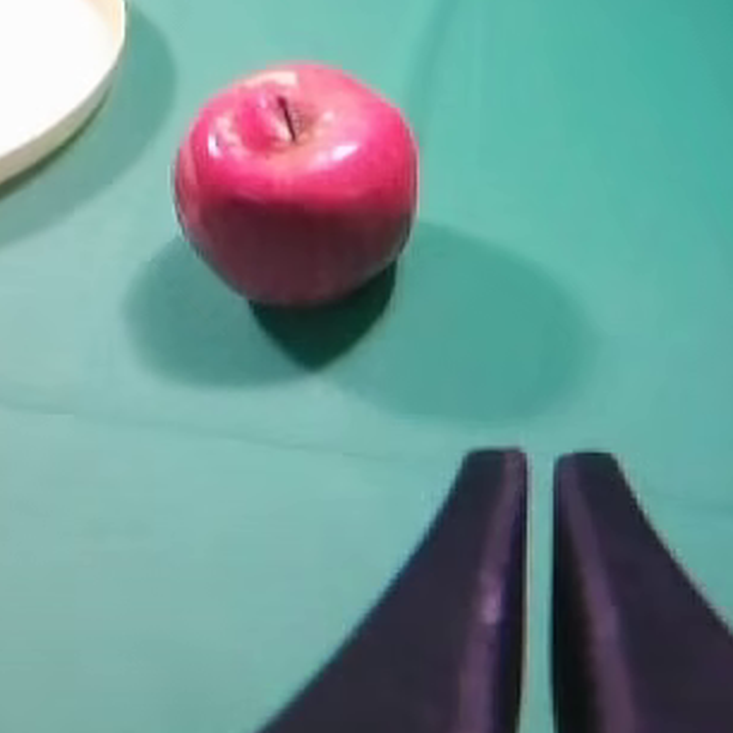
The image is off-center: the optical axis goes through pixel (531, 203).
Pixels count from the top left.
Q1. xyz of the apple relative to the camera, in centimetres, axes x right, y down, z forward.
A1. -7.1, -1.2, 36.2

